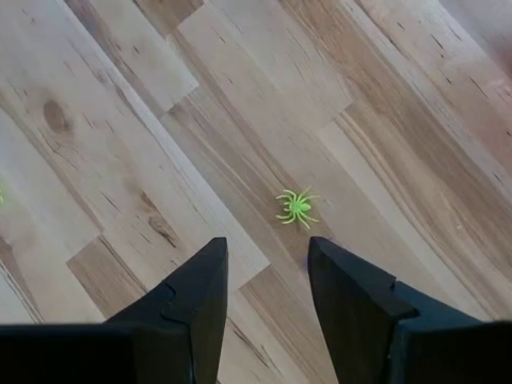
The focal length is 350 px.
Q: To line up with the yellow-green spider located at <298, 206>, should the gripper sidestep left or right?
A: left B: right
A: B: right
Q: Would 6.9 cm of travel straight ahead put the fingertips further forward than the yellow-green spider located at <298, 206>?
A: No B: Yes
A: A: No
